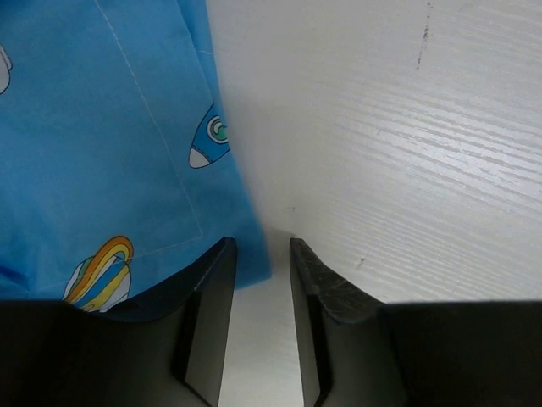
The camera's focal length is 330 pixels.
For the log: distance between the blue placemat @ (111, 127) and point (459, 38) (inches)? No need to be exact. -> 6 in
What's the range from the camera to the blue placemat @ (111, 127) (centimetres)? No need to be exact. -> 14 cm
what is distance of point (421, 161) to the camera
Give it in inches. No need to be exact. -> 5 in
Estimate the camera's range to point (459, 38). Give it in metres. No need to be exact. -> 0.13 m
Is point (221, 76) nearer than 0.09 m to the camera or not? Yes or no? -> No
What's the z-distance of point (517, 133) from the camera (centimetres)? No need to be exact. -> 13 cm
